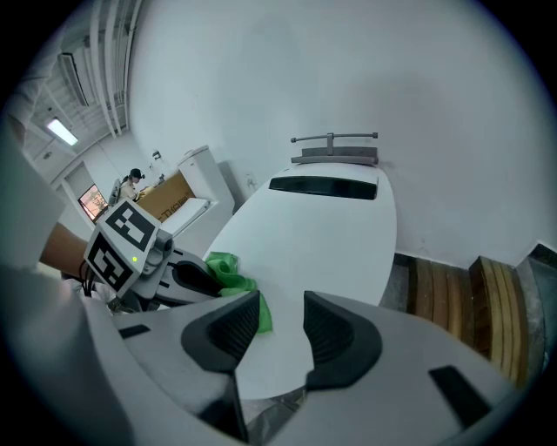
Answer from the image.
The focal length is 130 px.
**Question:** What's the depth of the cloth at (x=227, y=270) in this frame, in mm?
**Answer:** 209 millimetres

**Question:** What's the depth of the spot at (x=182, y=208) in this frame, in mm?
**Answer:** 844 millimetres

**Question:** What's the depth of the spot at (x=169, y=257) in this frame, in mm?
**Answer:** 156 millimetres

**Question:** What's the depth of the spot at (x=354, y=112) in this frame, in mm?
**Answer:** 318 millimetres

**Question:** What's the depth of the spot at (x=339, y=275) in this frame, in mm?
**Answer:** 183 millimetres

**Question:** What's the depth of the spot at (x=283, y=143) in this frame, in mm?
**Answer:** 534 millimetres

